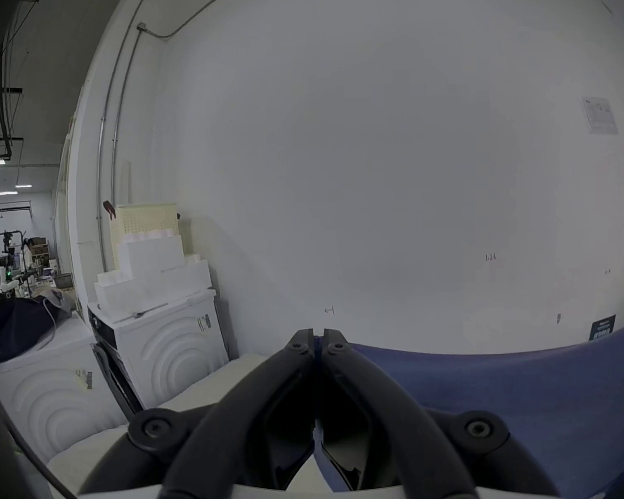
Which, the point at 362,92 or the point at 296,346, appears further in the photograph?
the point at 362,92

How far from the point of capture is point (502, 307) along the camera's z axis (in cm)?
65.7

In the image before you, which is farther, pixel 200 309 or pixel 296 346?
pixel 200 309

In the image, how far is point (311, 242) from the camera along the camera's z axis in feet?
3.190

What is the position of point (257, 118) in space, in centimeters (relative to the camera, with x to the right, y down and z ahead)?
(-27.1, -63.6, 100.5)

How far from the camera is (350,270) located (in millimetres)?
914

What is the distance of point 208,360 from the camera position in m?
1.052

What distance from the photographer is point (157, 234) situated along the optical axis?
928mm

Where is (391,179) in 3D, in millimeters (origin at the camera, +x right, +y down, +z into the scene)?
(288, -250, 785)

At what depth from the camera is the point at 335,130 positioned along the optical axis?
33.34 inches

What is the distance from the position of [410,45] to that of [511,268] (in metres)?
0.945

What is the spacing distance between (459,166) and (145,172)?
204.9cm

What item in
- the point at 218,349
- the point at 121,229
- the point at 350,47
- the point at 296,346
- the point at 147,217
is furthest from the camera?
the point at 218,349

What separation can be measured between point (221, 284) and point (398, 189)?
1.064 metres

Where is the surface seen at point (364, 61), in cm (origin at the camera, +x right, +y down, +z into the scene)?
(21.2, -76.9, 73.3)

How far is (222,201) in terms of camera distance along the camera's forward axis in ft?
3.876

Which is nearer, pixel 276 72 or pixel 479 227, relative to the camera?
pixel 479 227

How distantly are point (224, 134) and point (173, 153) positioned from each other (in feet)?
1.845

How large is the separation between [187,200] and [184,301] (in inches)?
26.97

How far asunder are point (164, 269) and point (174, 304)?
16.3 cm

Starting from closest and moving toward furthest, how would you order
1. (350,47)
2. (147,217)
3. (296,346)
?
(296,346) < (350,47) < (147,217)

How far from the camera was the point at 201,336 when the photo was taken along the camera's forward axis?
103.8 cm

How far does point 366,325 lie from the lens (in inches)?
36.06
